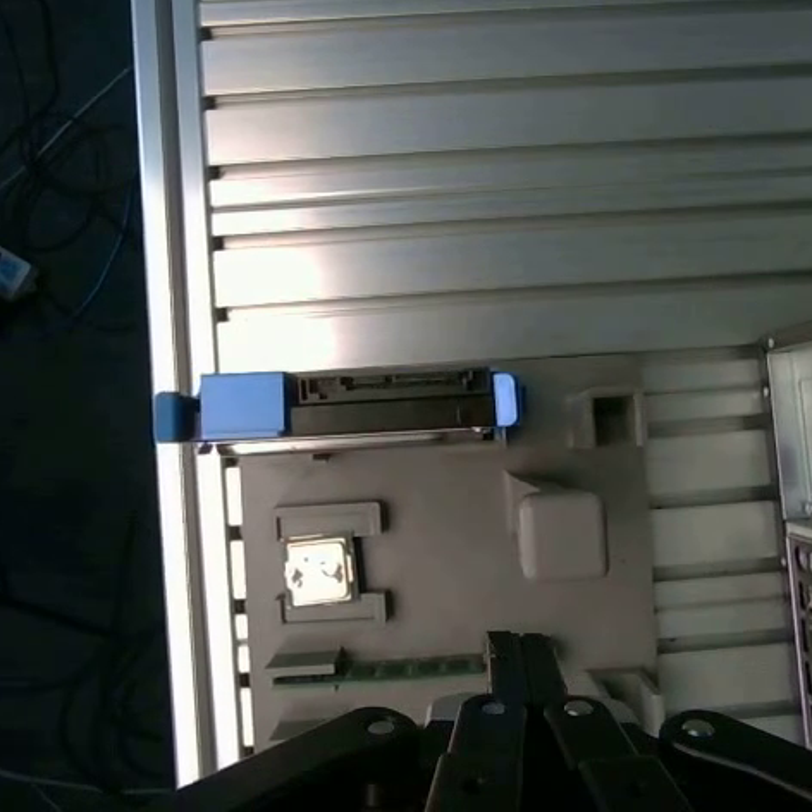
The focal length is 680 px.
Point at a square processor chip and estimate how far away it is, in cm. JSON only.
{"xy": [326, 573], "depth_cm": 34.9}
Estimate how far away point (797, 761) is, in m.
0.099
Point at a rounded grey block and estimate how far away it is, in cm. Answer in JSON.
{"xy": [563, 537], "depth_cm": 22.8}
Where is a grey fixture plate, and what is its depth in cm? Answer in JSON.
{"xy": [434, 554], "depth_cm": 36.3}
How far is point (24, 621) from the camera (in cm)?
115.9
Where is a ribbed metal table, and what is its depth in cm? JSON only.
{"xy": [520, 193], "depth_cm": 37.8}
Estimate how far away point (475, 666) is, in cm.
34.8
